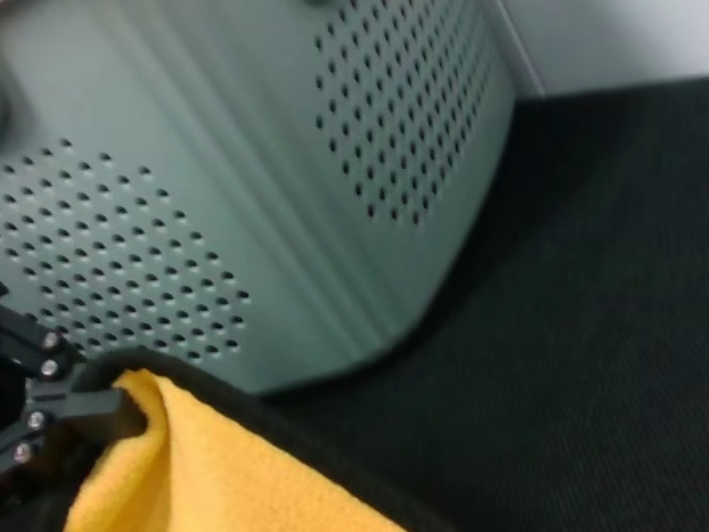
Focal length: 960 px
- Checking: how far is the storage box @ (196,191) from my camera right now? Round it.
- 34 centimetres
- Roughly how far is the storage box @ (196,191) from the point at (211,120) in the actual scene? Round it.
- 3 centimetres
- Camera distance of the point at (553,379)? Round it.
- 34 centimetres
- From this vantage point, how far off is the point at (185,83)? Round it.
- 31 centimetres
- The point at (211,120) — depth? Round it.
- 32 centimetres
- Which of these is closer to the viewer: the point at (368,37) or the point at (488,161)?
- the point at (368,37)
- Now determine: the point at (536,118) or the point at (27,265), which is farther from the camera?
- the point at (536,118)
